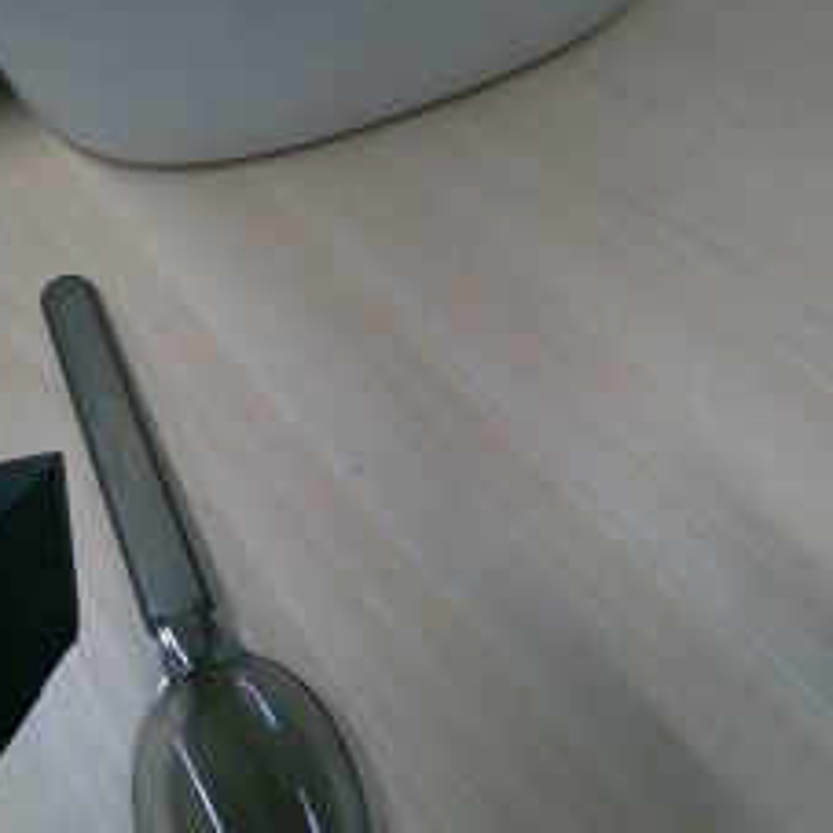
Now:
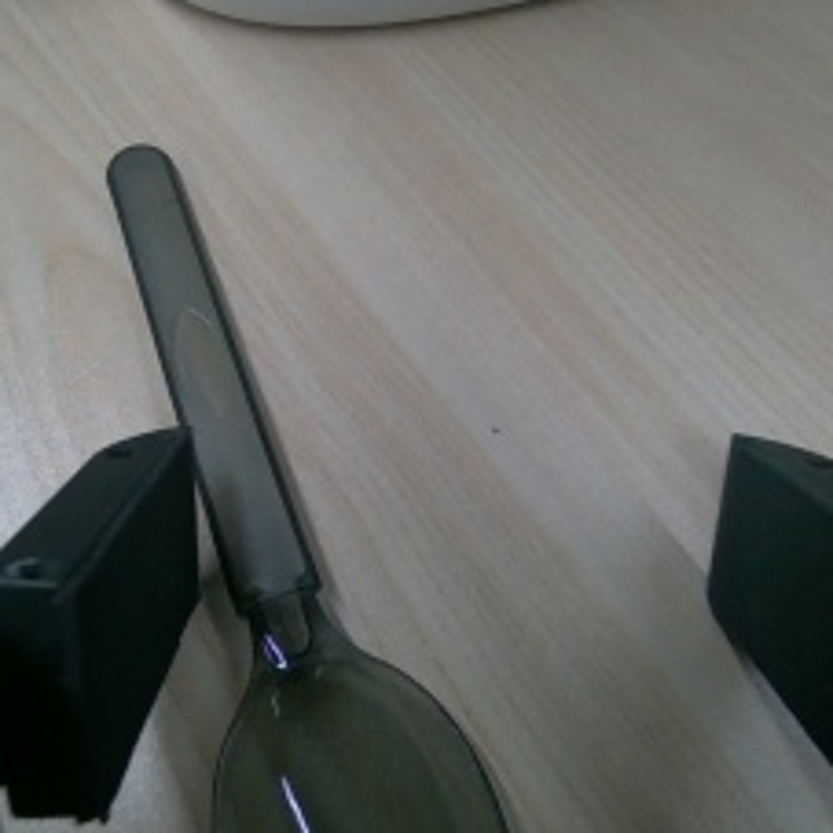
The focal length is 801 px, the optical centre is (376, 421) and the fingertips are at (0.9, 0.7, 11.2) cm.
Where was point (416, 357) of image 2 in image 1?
[291, 419]
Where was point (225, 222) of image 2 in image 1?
[138, 330]
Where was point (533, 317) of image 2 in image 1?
[385, 377]
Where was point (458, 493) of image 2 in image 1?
[328, 524]
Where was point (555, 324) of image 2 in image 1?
[403, 381]
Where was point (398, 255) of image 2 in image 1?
[276, 339]
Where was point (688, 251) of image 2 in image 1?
[509, 309]
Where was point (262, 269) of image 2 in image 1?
[168, 364]
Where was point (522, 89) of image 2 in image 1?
[375, 194]
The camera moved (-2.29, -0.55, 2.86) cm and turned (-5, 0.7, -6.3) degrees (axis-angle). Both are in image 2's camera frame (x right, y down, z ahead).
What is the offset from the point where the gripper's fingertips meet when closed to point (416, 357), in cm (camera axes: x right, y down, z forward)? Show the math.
Same point in image 1: (291, 419)
Lens distortion: small
With the camera's turn undone = (291, 419) rotated by (5, -0.7, 6.3) degrees = (285, 339)
Parallax in x = 285 - 416 = -131 px
Pixels from centre = 285 - 376 = -91 px
Depth = (focal length * move right - pixels from centre * move ahead) / parallax = (801 * (-2.29) - (-91) * 2.86) / (-131) = (-1834.29 - (-260.26)) / (-131) = -1574.03 / (-131) = 12.0 cm
Right of the camera = (x - centre x) * depth / focal length = (416 - 376) * 12.0 / 801 = 0.6 cm
Down from the camera = (y - centre y) * depth / focal length = (357 - 421) * 12.0 / 801 = -1.0 cm
From the fingertips = (right, down, depth) - fingertips = (0.6, -1.0, 12.0) - (0.9, 0.7, 11.2) = (-0.3, -1.7, 0.8) cm
Between the fingers? maybe
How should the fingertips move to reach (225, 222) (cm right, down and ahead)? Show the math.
Same point in image 1: (138, 330)
Lens distortion: small
With the camera's turn undone = (138, 330) rotated by (5, -0.7, 6.3) degrees = (139, 231)
Parallax in x = 139 - 225 = -86 px
Pixels from centre = 139 - 376 = -237 px
Depth = (focal length * move right - pixels from centre * move ahead) / parallax = (801 * (-2.29) - (-237) * 2.86) / (-86) = (-1834.29 - (-677.82)) / (-86) = -1156.47 / (-86) = 13.4 cm
Right of the camera = (x - centre x) * depth / focal length = (225 - 376) * 13.4 / 801 = -2.5 cm
Down from the camera = (y - centre y) * depth / focal length = (222 - 421) * 13.4 / 801 = -3.3 cm
From the fingertips = (right, down, depth) - fingertips = (-2.5, -3.3, 13.4) - (0.9, 0.7, 11.2) = (-3.4, -4.0, 2.2) cm
Between the fingers? no
